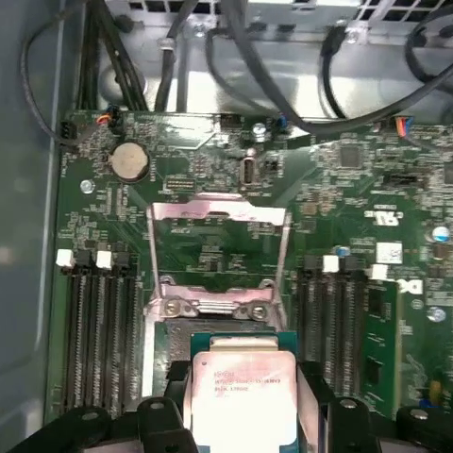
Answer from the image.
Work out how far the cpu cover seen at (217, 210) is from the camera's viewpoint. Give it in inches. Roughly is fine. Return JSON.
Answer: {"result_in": 8}
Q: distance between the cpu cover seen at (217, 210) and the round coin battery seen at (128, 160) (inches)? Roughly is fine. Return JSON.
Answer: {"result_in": 2}
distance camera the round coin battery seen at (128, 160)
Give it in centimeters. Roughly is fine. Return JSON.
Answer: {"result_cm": 20}
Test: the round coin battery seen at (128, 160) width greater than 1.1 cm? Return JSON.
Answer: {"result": true}
